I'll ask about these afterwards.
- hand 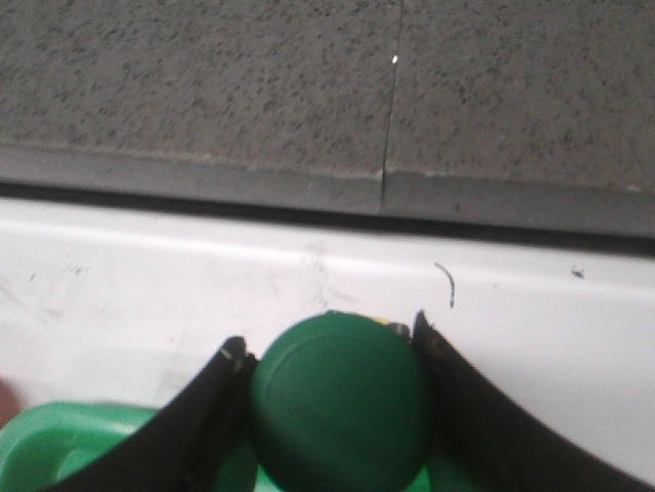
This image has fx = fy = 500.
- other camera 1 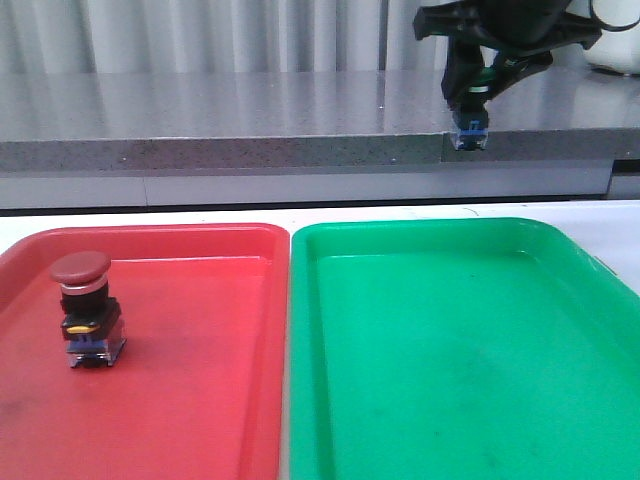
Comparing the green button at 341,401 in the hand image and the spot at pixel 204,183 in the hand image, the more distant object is the spot at pixel 204,183 in the hand image.
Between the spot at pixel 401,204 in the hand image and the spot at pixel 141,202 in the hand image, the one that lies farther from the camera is the spot at pixel 141,202 in the hand image.
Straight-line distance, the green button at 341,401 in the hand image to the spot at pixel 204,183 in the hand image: 6.7 inches.
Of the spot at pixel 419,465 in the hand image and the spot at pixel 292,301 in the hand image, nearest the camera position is the spot at pixel 419,465 in the hand image.
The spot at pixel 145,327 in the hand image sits 11.4 inches from the camera.
